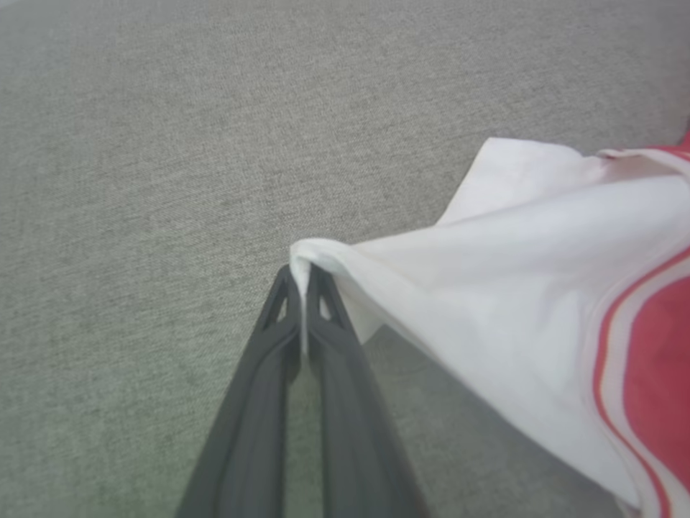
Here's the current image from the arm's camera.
Is the spot at pixel (428,393) at a shallower depth than the spot at pixel (640,62)?
Options: No | Yes
Answer: Yes
camera to the spot at pixel (57,129) distance pls
Options: 23 cm | 16 cm
Answer: 16 cm
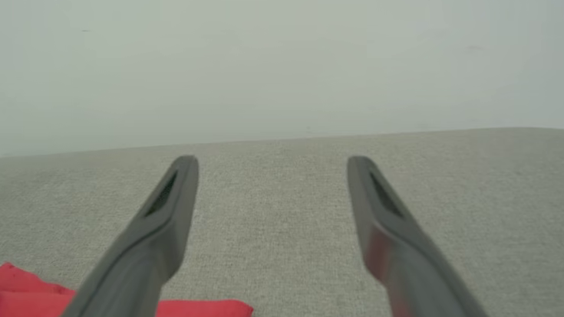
Is the spot at pixel (272,217) at a shallower depth than the spot at pixel (469,158)?
Options: No | Yes
Answer: Yes
camera to the spot at pixel (88,28) distance pls
Options: 32 cm | 16 cm | 63 cm
Answer: 63 cm
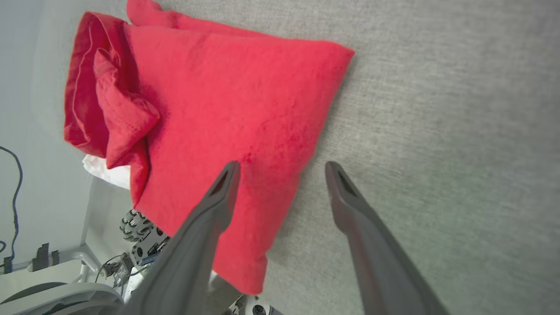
Is the spot at pixel (171,100) at a shallower depth than the spot at pixel (318,111)?
Options: Yes | No
Answer: No
camera to the spot at pixel (331,286) distance pls
Options: 13 cm | 79 cm | 24 cm | 44 cm
Answer: 13 cm
